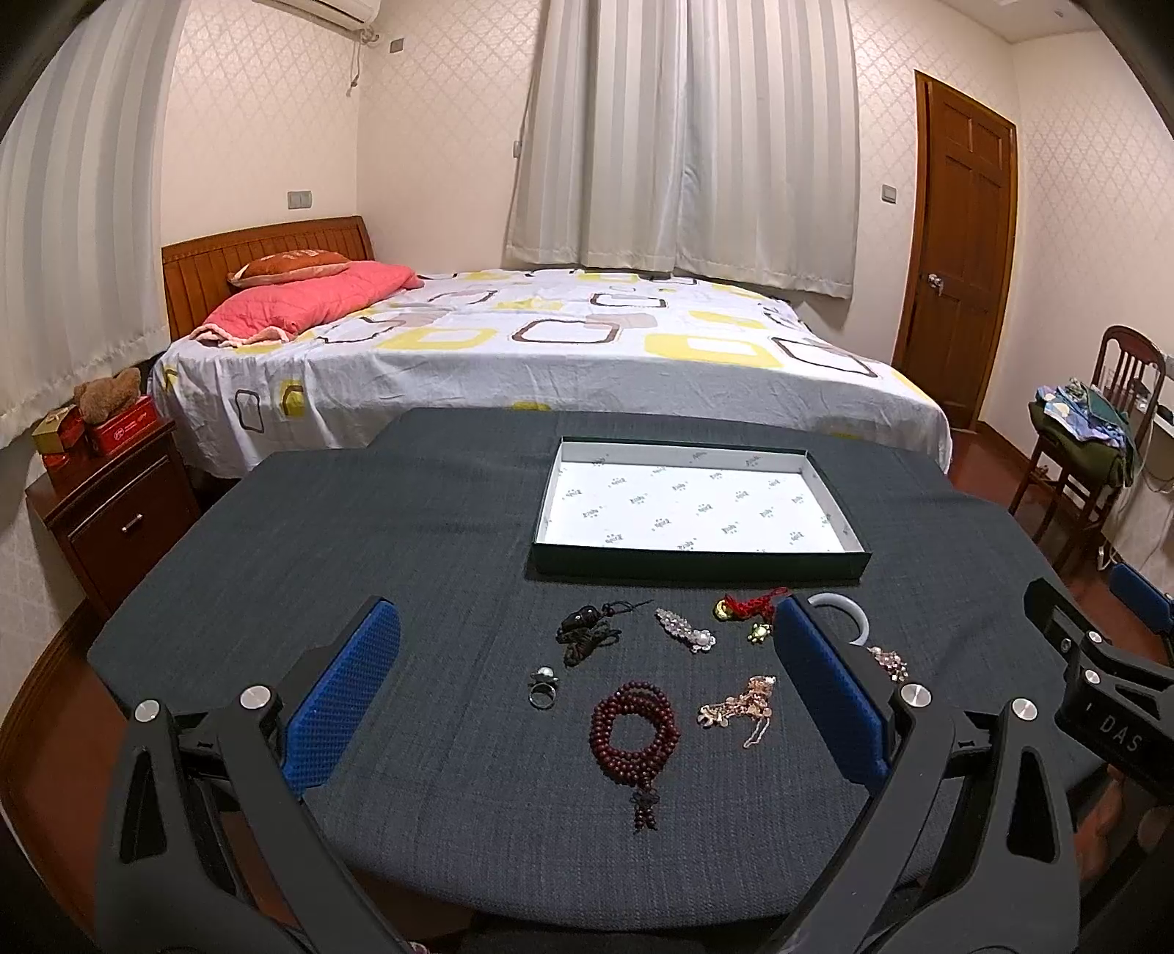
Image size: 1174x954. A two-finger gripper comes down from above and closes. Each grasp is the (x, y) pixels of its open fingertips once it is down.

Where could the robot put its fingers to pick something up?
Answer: [[558, 615], [609, 649]]

